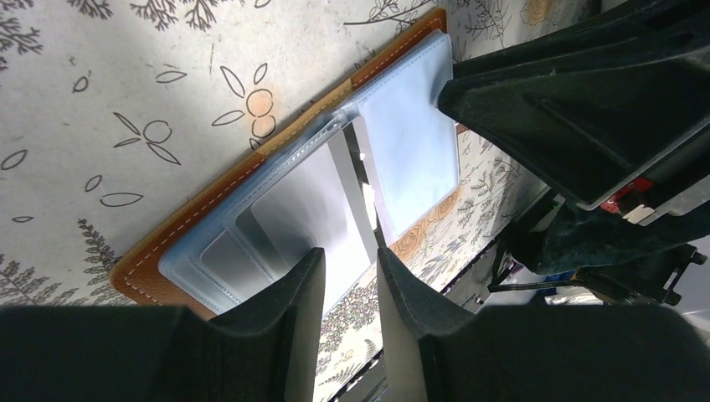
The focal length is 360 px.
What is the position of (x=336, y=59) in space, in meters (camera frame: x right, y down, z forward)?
(-0.007, -0.052, 0.127)

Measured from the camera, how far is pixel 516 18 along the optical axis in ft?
0.665

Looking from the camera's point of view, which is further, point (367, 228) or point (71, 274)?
point (367, 228)

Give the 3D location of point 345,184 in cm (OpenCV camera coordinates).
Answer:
(-0.5, -0.8, 14.9)

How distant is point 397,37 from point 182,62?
3.34 inches

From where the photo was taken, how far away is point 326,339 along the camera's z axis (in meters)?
0.217

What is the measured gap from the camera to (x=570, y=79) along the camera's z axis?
0.440 feet

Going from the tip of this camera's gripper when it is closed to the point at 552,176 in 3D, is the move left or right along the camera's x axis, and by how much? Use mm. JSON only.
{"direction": "right", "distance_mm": 86}

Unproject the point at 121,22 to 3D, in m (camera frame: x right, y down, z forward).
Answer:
(-0.053, -0.041, 0.080)

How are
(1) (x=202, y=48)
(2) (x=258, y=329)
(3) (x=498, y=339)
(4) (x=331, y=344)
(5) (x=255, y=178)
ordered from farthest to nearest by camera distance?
(4) (x=331, y=344)
(5) (x=255, y=178)
(1) (x=202, y=48)
(2) (x=258, y=329)
(3) (x=498, y=339)

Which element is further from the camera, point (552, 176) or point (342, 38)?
point (552, 176)

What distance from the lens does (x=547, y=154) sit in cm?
15.4

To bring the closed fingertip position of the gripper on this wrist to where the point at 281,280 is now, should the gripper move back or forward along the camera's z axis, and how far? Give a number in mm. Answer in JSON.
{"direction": "back", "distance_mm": 46}

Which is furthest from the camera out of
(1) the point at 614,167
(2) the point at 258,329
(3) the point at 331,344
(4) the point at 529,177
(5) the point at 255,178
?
(4) the point at 529,177

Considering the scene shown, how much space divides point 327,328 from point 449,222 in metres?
0.119

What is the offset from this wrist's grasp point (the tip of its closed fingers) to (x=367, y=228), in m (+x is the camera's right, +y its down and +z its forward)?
(0.008, -0.008, 0.024)

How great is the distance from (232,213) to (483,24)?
0.156 metres

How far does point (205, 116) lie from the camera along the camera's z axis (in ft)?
0.338

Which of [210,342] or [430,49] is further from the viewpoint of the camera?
[430,49]

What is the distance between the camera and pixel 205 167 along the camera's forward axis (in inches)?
4.35

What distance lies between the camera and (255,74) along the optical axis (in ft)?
0.355

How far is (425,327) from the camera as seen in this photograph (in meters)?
0.065

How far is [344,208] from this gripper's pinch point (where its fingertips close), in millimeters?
18

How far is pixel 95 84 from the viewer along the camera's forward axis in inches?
3.21

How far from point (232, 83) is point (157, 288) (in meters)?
0.069

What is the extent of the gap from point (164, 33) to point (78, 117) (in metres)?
0.028

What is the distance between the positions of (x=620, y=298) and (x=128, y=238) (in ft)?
1.423
